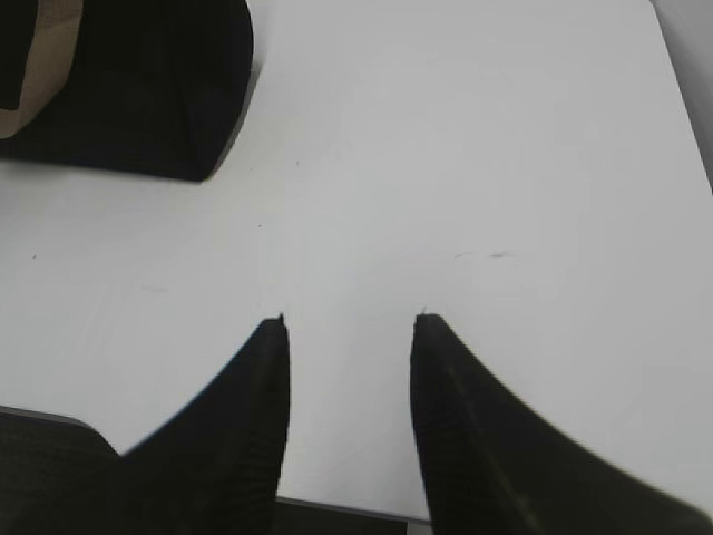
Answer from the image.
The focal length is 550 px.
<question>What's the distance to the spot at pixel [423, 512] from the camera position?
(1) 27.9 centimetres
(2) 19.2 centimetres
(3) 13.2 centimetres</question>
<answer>1</answer>
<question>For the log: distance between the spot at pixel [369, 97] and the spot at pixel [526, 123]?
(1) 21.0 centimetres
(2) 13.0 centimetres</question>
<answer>2</answer>
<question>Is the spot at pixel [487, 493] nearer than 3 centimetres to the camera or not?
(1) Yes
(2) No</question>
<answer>2</answer>
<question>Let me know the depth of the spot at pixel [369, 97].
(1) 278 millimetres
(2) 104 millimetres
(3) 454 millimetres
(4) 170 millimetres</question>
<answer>3</answer>
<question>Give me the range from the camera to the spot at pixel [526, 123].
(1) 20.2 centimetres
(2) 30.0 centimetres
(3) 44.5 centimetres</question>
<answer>3</answer>
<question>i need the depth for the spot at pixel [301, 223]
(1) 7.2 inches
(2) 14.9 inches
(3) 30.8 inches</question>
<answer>2</answer>
